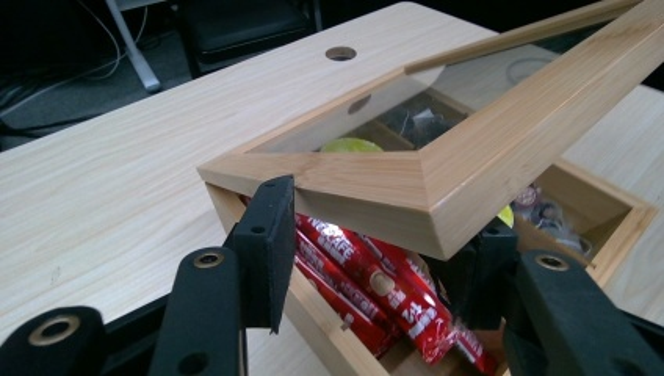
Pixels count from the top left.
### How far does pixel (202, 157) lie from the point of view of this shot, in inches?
15.0

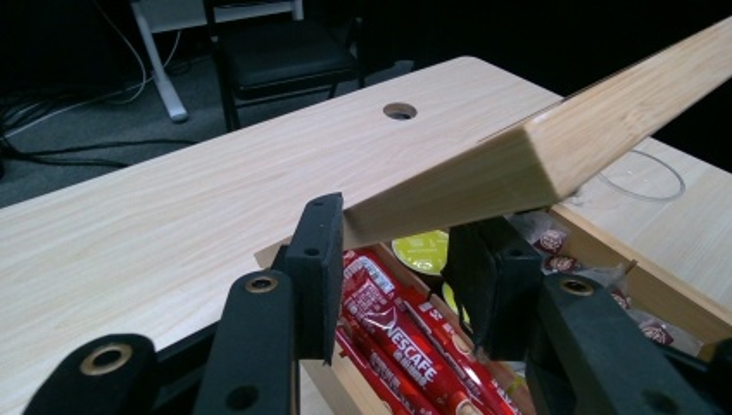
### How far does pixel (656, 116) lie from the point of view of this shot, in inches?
2.4

